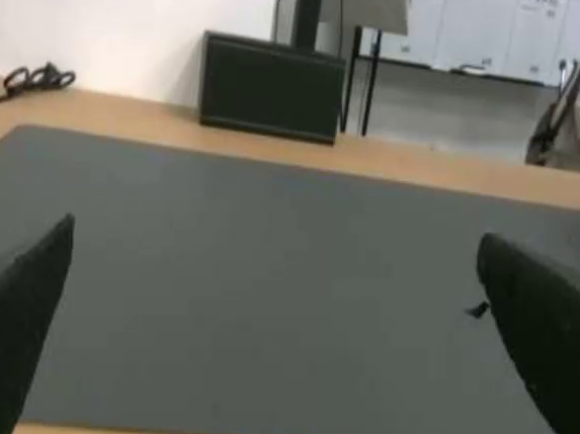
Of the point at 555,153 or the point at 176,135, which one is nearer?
the point at 176,135

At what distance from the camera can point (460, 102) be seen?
3218 millimetres

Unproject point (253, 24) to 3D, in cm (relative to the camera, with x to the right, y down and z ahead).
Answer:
(-6.1, -23.3, 80.4)

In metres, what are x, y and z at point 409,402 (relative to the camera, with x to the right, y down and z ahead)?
(0.060, 0.071, 0.256)

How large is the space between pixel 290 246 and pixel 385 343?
11.3 cm

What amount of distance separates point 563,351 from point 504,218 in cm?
52.6

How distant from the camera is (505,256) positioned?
0.387 ft

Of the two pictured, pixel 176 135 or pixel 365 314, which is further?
pixel 176 135

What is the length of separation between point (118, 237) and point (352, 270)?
0.17m

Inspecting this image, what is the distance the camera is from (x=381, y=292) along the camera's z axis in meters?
0.35

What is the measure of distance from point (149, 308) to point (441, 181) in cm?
50.7

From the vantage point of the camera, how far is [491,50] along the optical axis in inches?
118.82

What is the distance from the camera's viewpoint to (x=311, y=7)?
94.9 cm

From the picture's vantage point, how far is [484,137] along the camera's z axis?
3318 mm

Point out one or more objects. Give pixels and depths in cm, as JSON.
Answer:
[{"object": "mat", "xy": [277, 282], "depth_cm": 33.5}]

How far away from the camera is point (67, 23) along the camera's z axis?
74.0 centimetres

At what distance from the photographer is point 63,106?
0.63 meters

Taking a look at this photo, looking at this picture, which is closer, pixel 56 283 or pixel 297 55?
pixel 56 283
